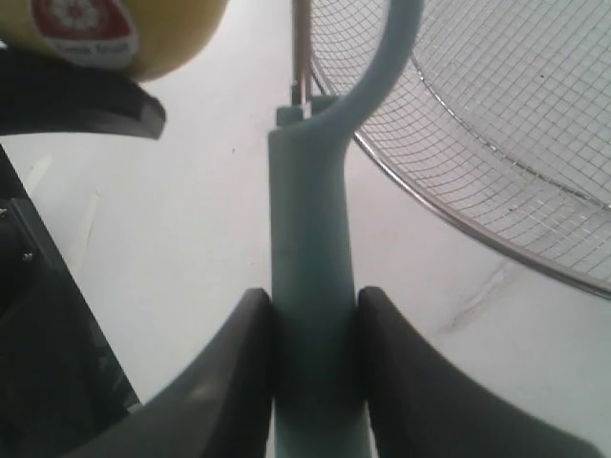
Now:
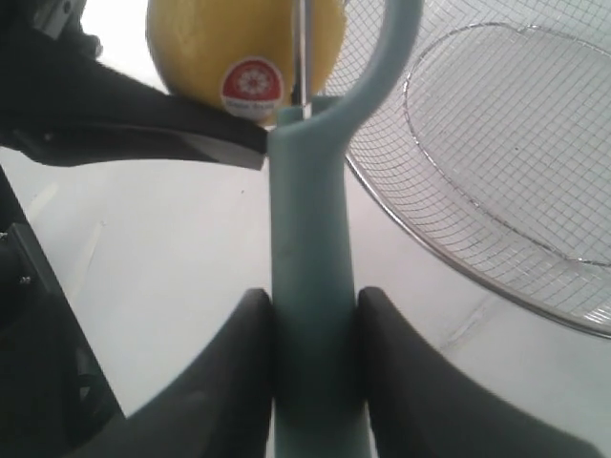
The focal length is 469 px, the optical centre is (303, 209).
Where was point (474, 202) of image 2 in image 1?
[491, 146]
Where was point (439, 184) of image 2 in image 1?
[449, 127]
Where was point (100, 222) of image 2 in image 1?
[95, 193]
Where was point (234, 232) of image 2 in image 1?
[227, 196]
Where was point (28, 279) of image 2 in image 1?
[30, 255]
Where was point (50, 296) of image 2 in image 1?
[53, 271]
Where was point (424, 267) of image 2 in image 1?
[433, 226]
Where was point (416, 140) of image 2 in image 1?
[421, 76]
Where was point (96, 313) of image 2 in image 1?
[98, 287]
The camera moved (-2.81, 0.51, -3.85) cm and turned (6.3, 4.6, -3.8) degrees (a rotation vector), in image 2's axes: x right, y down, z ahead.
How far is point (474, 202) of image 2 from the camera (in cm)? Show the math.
Match in image 1: (491, 146)
Lens distortion: small
With the camera's turn undone = (491, 146) rotated by (-6.3, -4.6, 3.8) degrees = (449, 210)
Parallax in x = 449 - 474 = -25 px
Pixels from centre = 449 - 303 = 146 px
Depth = (focal length × move right - pixels from centre × move ahead) / parallax = (469 × (-2.81) - 146 × (-3.85)) / (-25) = (-1317.89 - (-562.1)) / (-25) = -755.79 / (-25) = 30.2 cm
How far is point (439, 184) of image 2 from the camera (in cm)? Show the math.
Match in image 1: (449, 127)
Lens distortion: small
With the camera's turn undone = (449, 127) rotated by (-6.3, -4.6, 3.8) degrees = (410, 189)
Parallax in x = 410 - 439 = -29 px
Pixels from centre = 410 - 303 = 107 px
Depth = (focal length × move right - pixels from centre × move ahead) / parallax = (469 × (-2.81) - 107 × (-3.85)) / (-29) = (-1317.89 - (-411.95)) / (-29) = -905.94 / (-29) = 31.2 cm
